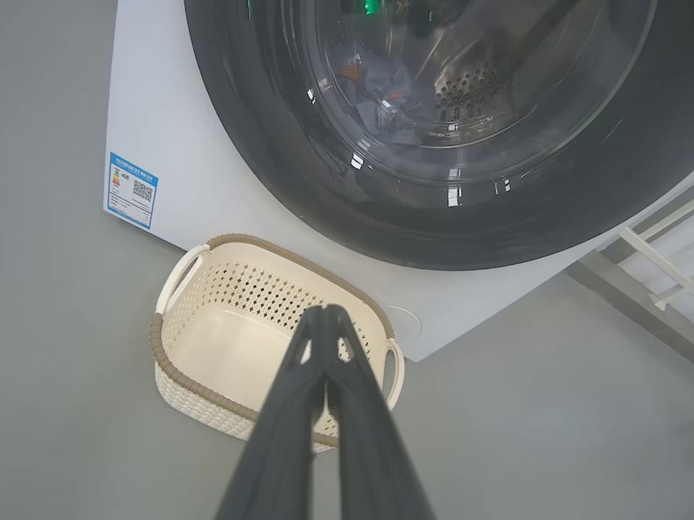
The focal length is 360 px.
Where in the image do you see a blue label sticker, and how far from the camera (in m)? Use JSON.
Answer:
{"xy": [131, 189], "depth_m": 0.461}

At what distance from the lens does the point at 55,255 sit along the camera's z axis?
1.452ft

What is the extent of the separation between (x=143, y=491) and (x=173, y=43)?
0.46 metres

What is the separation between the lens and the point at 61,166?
1.725 ft

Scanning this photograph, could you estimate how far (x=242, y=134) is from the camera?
0.35 meters

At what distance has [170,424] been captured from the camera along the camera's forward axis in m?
0.40

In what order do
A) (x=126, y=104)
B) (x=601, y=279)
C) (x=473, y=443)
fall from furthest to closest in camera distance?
(x=601, y=279) → (x=473, y=443) → (x=126, y=104)

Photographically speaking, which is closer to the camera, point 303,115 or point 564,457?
point 303,115

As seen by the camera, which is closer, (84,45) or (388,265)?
(388,265)

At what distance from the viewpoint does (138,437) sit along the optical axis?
0.37 meters

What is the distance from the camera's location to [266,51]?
306mm

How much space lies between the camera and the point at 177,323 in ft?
1.50

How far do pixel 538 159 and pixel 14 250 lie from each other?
0.63 meters

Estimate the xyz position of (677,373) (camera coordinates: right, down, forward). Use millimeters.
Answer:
(1200, 412, 1258)

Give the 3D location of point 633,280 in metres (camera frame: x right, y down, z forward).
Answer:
(1.159, 0.084, 1.413)

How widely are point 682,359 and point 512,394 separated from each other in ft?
3.76

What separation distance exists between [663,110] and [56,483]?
0.64 metres

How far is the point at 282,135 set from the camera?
0.35m
